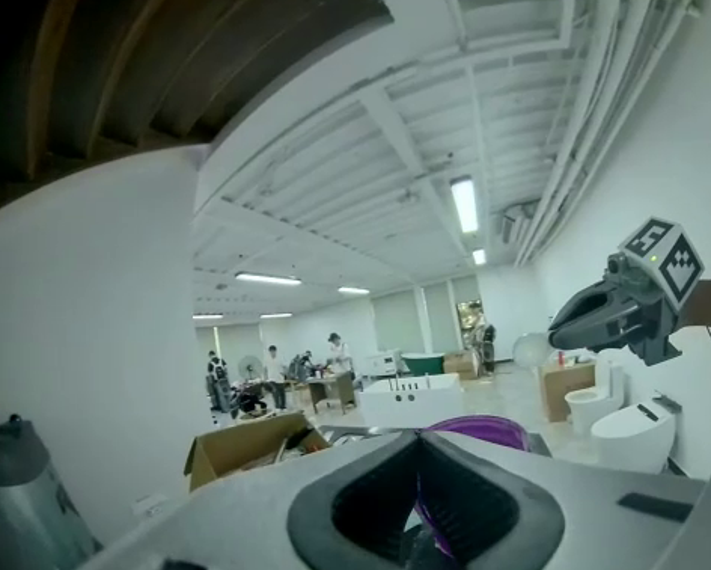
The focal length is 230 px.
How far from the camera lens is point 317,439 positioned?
36.32 inches

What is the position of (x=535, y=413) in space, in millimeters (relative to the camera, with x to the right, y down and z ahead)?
(2187, 1589, 1968)

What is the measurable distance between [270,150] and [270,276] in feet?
7.924

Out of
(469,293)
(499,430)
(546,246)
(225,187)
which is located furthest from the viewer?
(469,293)

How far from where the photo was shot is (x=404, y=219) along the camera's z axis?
9.514 ft

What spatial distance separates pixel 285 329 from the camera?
17.053ft

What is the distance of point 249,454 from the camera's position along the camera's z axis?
77.0 cm

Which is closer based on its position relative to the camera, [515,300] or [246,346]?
[515,300]

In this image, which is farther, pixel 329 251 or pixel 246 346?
pixel 246 346

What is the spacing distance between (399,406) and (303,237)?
262.4cm

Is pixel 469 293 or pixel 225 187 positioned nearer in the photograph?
pixel 225 187

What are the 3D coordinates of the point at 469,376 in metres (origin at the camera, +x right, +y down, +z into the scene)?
(2.343, 1.907, 4.104)

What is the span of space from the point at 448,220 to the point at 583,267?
188.2 cm

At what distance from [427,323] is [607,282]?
4.882m

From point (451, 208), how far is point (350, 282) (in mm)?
2873

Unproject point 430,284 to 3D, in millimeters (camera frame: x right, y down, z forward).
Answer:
(1666, -40, 4951)

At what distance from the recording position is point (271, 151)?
138.8 centimetres

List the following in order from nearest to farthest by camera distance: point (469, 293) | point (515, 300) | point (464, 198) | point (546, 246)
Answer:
point (464, 198) → point (546, 246) → point (515, 300) → point (469, 293)

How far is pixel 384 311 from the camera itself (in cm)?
529.1

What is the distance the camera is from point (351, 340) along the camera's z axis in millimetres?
5032

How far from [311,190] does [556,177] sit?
2.251 meters

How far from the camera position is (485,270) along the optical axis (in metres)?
4.325

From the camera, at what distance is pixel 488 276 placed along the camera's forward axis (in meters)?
4.283
